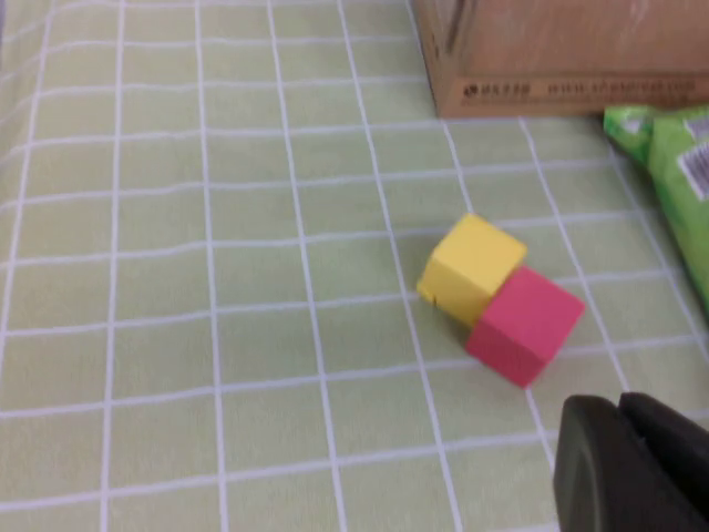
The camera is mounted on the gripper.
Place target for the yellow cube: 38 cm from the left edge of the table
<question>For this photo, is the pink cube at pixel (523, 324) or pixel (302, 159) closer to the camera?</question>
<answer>the pink cube at pixel (523, 324)</answer>
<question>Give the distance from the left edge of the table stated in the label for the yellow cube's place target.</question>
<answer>The label gives 38 cm from the left edge of the table.</answer>
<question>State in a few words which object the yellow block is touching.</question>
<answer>The pink block</answer>
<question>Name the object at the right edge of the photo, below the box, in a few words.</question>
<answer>A green packet</answer>
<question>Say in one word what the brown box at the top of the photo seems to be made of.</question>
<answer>Cardboard</answer>
